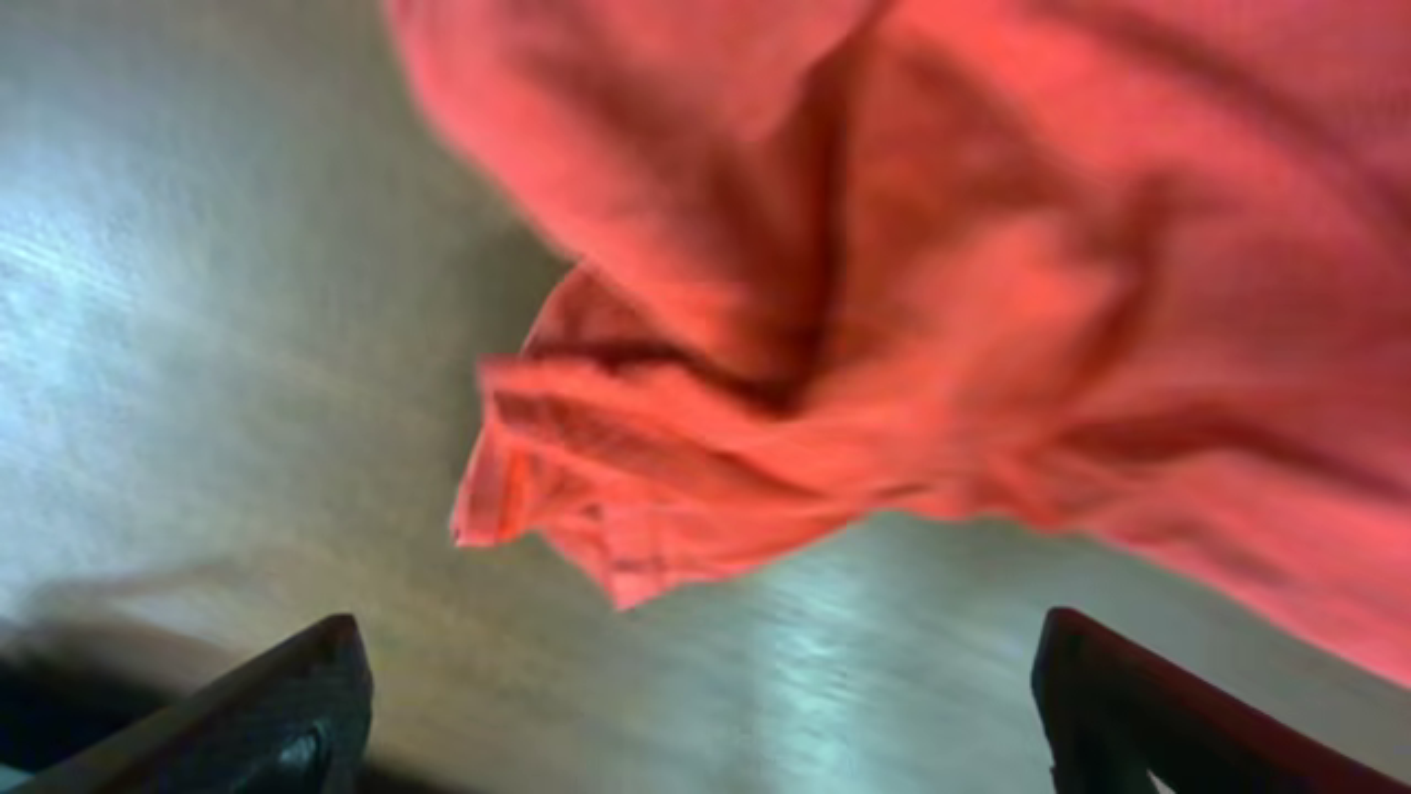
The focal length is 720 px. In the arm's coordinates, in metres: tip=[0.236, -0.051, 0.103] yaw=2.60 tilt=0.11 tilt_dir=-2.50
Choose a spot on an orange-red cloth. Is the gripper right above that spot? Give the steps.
Orange-red cloth: at (982, 239)
Going straight down, the gripper lands at: (690, 420)
Offset right in the picture ≈ 0.069 m
Offset up in the picture ≈ 0.042 m
Picture right, in the arm's axes = (cos(yaw), sin(yaw)) = (cos(2.60), sin(2.60)) = (-0.857, 0.516)
Picture up, in the arm's axes = (-sin(yaw), cos(yaw)) = (-0.516, -0.857)
Move = offset right × picture right + offset up × picture up = 0.069 × (-0.857, 0.516) + 0.042 × (-0.516, -0.857) = (-0.081, 0.000) m
Target = tip + move = (0.236, -0.051) + (-0.081, 0.000) = (0.155, -0.051) m
Distance to move = √((-0.081)² + 0.000²) = 0.081 m
Lined up (within 0.02 m)? 0.081 ≥ 0.02, so no
